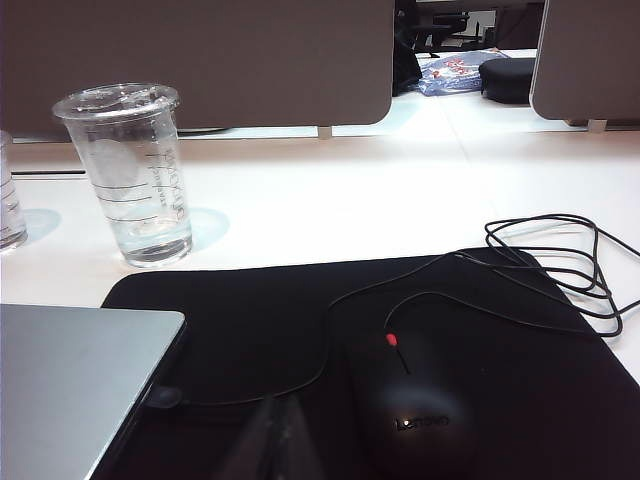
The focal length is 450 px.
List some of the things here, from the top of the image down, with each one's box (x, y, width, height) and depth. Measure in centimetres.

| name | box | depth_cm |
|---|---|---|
| gray desk divider | [0, 0, 394, 136] | 66.3 |
| black backpack | [392, 12, 30, 84] | 94.2 |
| clear plastic bag | [416, 50, 91, 46] | 95.0 |
| black pouch | [479, 58, 56, 46] | 81.4 |
| clear plastic cup | [53, 83, 139, 184] | 34.6 |
| clear plastic cup | [0, 132, 27, 118] | 45.1 |
| black mouse pad | [103, 256, 537, 224] | 26.1 |
| silver laptop | [0, 304, 184, 176] | 26.9 |
| black computer mouse | [347, 331, 129, 148] | 22.4 |

